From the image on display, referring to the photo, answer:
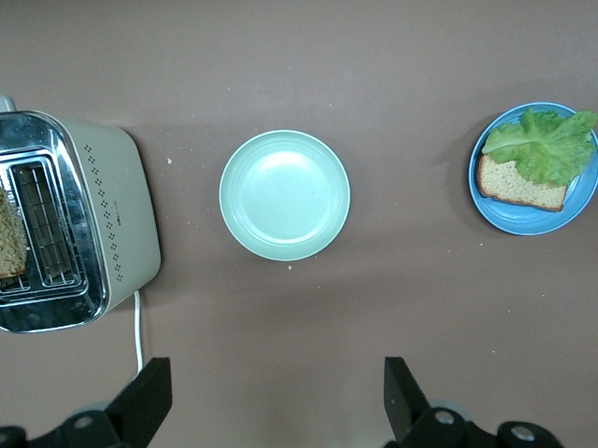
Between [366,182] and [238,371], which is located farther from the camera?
[238,371]

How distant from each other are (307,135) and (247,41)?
0.545ft

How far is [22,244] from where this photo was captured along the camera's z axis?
40.3 centimetres

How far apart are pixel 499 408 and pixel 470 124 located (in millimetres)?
492

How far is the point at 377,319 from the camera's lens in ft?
1.983

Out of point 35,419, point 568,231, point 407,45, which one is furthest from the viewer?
point 35,419

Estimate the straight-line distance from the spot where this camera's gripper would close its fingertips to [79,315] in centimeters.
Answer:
35.6

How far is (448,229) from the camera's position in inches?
22.75

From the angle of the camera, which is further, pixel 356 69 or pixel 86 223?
pixel 356 69

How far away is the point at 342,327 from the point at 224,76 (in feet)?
1.443

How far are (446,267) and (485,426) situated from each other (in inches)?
12.08

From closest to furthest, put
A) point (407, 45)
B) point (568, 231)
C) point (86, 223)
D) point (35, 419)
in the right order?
point (86, 223) → point (407, 45) → point (568, 231) → point (35, 419)

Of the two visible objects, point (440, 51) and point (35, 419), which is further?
point (35, 419)

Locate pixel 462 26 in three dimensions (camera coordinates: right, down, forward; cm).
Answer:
(23.4, -29.5, 52.5)

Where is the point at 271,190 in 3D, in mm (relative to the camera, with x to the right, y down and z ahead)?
(-47, -57, 561)

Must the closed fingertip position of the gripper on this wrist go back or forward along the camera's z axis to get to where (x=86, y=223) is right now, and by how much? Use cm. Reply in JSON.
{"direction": "forward", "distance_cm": 23.5}

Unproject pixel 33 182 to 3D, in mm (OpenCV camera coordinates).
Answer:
(-296, -50, 395)

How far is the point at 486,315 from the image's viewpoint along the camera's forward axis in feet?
1.977

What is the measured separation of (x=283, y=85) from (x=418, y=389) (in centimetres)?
50.2

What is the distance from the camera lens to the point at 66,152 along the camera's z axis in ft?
1.268

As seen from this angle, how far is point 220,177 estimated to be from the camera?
0.566 meters

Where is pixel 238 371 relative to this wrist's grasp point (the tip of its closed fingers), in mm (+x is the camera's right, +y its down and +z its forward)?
(-99, 187, 459)

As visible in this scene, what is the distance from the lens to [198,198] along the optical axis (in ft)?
1.875

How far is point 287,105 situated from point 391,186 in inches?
8.02

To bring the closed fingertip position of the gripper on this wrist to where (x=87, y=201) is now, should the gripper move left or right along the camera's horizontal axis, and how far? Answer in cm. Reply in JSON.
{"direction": "left", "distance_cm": 22.8}

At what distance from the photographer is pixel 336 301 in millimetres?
600

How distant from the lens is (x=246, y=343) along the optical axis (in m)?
0.614
